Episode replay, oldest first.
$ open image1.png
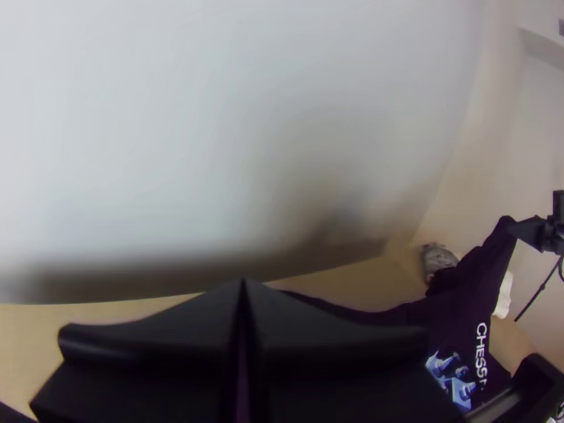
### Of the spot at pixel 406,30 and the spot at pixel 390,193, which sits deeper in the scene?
Probably the spot at pixel 390,193.

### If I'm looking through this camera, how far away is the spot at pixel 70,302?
50 centimeters, roughly.

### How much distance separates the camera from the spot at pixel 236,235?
It's about 64 centimeters away.

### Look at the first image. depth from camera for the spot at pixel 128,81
I'd say 35 centimeters.

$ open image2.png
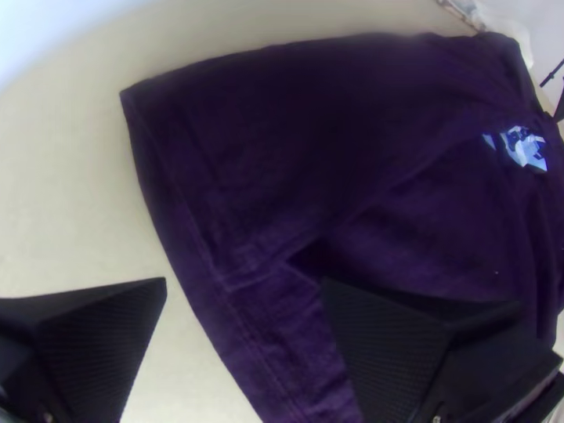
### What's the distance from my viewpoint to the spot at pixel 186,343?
It's 12 centimeters away.

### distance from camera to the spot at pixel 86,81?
Somewhere near 16 centimeters.

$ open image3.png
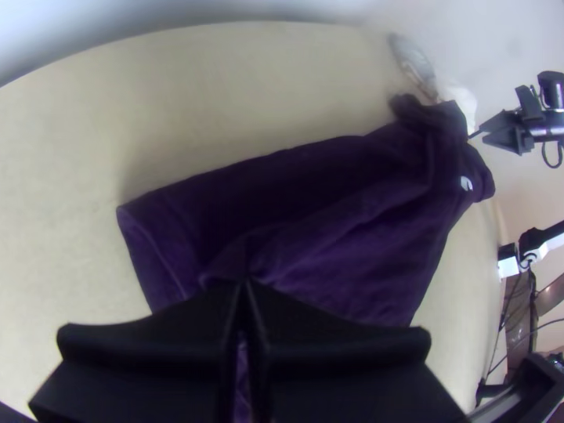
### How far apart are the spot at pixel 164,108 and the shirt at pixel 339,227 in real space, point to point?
Around 16 centimeters.

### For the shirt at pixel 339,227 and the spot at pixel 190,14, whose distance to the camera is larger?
The spot at pixel 190,14, by depth.

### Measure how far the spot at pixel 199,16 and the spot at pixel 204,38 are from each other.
Straight line: 23 centimeters.

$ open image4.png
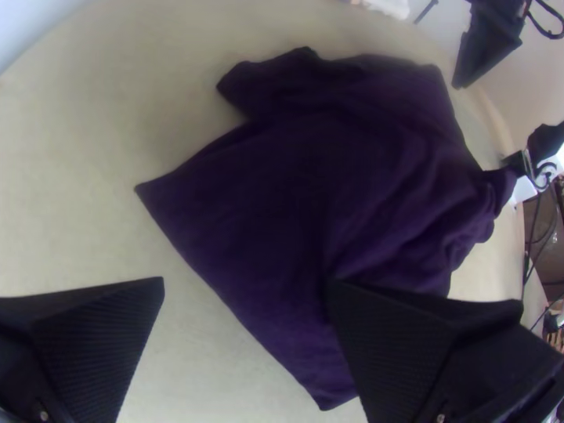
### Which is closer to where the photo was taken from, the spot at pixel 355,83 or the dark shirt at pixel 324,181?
Closer: the dark shirt at pixel 324,181

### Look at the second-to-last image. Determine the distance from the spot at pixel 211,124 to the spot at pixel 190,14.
Approximately 33 centimeters.

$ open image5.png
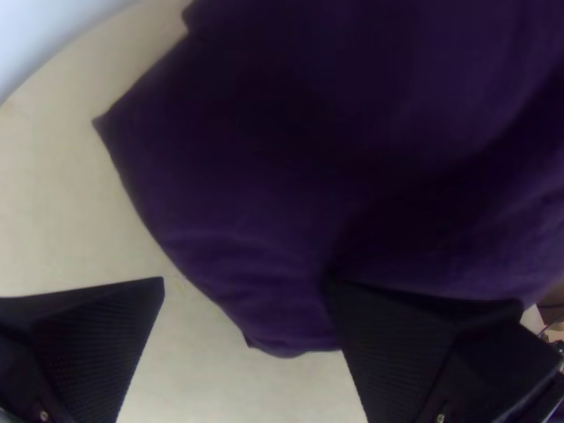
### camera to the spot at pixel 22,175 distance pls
It's roughly 15 centimeters from the lens.

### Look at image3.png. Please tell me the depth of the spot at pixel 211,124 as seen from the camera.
The depth is 20 centimeters.

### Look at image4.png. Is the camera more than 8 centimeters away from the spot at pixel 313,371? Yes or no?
yes

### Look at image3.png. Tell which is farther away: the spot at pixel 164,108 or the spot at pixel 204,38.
That's the spot at pixel 204,38.

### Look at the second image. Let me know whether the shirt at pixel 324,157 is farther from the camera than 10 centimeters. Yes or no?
yes

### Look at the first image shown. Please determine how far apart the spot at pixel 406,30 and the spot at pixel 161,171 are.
Roughly 70 centimeters in a straight line.

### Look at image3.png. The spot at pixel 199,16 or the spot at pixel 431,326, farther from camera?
Farther: the spot at pixel 199,16

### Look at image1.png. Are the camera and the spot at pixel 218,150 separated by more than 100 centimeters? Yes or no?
no

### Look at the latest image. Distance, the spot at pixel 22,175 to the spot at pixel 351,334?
Just about 27 centimeters.

